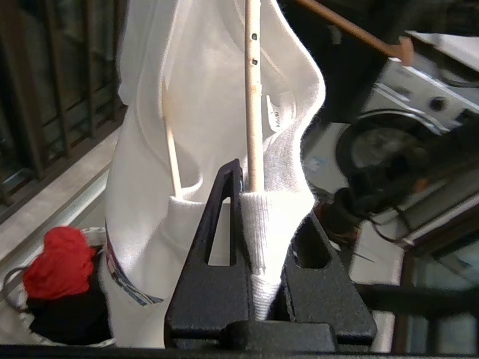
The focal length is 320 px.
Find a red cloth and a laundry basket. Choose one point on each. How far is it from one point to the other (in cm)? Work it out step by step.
Red cloth: pixel (58, 272), depth: about 88.2 cm
Laundry basket: pixel (16, 295), depth: about 88.9 cm
Gap in the image plane: about 13.9 cm
Depth gap = 88.9 - 88.2 = 0.7 cm
Straight-line distance = sqrt(gap in the image plane^2 + depth gap^2) = sqrt(13.9^2 + 0.7^2) = 13.9 cm
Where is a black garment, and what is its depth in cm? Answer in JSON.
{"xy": [71, 317], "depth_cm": 86.1}
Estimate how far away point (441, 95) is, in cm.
107.1
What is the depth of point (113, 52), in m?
1.09
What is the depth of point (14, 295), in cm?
88.8
